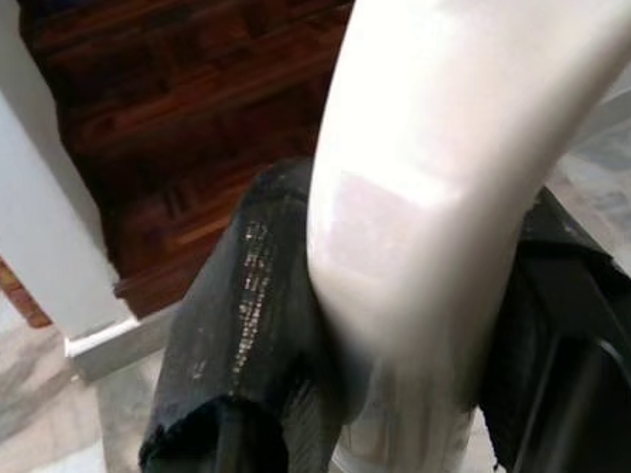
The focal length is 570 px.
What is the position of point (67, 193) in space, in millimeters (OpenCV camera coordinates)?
(-407, -72, 940)

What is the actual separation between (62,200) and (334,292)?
952 mm

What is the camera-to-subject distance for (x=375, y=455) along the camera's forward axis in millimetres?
80

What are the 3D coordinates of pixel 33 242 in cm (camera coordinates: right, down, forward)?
(-46.1, 0.9, 94.2)

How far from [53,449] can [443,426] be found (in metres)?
1.132

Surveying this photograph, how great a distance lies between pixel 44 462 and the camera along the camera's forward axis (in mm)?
1026

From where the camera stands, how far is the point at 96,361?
1108 millimetres

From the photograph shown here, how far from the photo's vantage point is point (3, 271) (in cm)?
119.4

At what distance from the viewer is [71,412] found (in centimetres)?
109.3

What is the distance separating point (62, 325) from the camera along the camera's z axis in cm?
105.8

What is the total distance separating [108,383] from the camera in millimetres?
1125

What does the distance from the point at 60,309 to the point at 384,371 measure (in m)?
1.079

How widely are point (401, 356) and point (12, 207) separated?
3.184ft

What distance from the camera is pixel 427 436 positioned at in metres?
0.077

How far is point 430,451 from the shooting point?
0.081 meters

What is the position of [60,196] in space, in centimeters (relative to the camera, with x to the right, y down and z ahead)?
(-40.8, -6.6, 91.6)
